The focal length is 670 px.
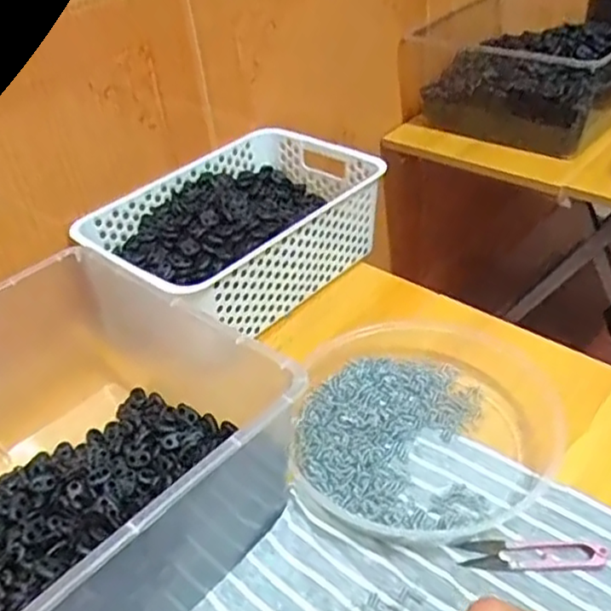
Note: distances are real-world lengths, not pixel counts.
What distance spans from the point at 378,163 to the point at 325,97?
14.82 inches

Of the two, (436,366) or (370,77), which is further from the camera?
(370,77)

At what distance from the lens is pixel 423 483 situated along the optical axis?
541mm

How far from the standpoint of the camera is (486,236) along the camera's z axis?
3.884 ft

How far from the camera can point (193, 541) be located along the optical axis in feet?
1.67

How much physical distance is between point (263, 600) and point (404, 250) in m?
0.88

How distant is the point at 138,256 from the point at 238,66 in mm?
269

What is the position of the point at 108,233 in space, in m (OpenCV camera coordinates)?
(-0.219, -0.081, 0.741)

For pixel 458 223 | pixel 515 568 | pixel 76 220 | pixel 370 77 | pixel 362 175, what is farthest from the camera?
pixel 458 223

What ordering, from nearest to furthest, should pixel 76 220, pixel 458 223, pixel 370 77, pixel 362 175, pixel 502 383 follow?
pixel 502 383, pixel 76 220, pixel 362 175, pixel 370 77, pixel 458 223

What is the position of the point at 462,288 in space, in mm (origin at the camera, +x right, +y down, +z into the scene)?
(306, -33, 1302)

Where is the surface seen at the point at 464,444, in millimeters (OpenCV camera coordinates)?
(135, 118, 568)

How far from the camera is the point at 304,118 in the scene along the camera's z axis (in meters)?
1.11

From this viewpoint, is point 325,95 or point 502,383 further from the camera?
point 325,95

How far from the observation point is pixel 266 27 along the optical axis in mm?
826

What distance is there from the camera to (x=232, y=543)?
0.51 metres

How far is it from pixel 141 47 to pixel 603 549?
62.4 cm

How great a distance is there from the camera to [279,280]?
2.275 ft

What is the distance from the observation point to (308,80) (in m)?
1.06

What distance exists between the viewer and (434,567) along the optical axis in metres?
0.48

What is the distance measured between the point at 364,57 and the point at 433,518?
0.75m

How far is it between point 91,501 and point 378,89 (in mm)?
800

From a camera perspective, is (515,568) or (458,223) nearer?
(515,568)
